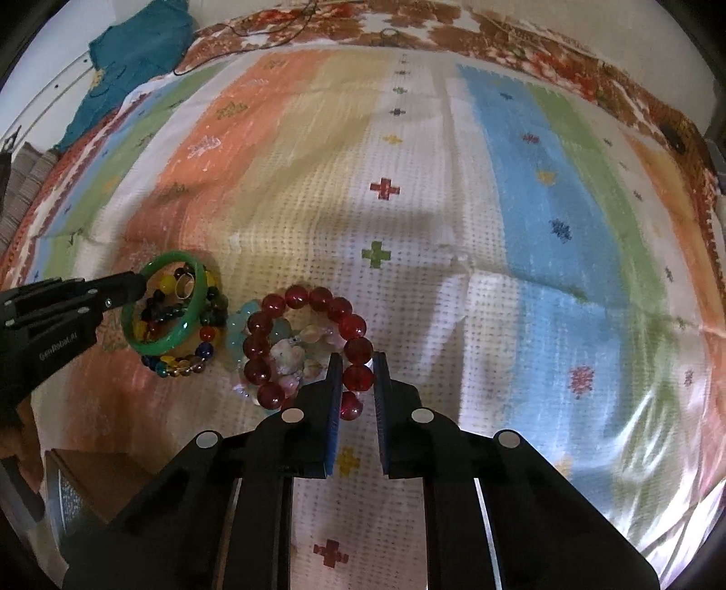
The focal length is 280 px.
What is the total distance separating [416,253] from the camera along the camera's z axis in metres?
0.16

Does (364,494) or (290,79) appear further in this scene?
(290,79)

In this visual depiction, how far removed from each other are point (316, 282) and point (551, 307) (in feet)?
0.47

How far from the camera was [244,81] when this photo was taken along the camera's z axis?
0.28m

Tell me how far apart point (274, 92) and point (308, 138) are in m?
0.13

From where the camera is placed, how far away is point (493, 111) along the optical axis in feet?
0.78

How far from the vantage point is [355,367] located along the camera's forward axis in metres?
0.12

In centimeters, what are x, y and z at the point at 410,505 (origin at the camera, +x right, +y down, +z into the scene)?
(2.3, 10.2, 10.7)

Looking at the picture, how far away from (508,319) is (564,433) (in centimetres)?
8.1

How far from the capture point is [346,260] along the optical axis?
6.33 inches

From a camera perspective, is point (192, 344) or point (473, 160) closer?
point (192, 344)

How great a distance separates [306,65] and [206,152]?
21.2cm

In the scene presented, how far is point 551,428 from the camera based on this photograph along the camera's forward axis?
12.0cm

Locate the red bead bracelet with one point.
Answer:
[259, 347]

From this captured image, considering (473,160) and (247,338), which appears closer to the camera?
(247,338)

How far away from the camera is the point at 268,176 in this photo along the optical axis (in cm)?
19.4

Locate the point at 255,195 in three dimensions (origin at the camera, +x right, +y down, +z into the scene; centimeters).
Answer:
(-7.9, -7.5, 18.6)

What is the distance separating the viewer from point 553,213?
0.584ft
